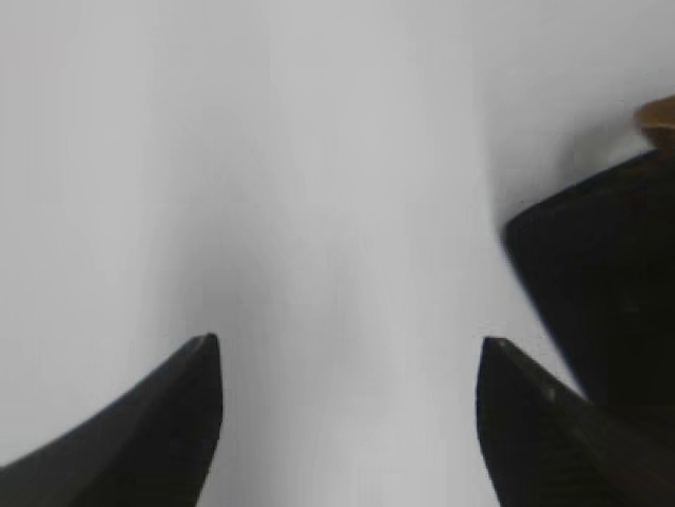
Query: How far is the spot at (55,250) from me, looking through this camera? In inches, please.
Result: approximately 12.5 inches
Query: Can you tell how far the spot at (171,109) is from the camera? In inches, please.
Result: approximately 13.3 inches
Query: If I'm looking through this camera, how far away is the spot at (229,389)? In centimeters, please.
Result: approximately 29.7 centimeters
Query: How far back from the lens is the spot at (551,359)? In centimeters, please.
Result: approximately 29.9 centimeters
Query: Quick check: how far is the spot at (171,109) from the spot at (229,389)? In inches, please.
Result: approximately 7.1 inches
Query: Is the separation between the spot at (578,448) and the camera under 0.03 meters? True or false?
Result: false
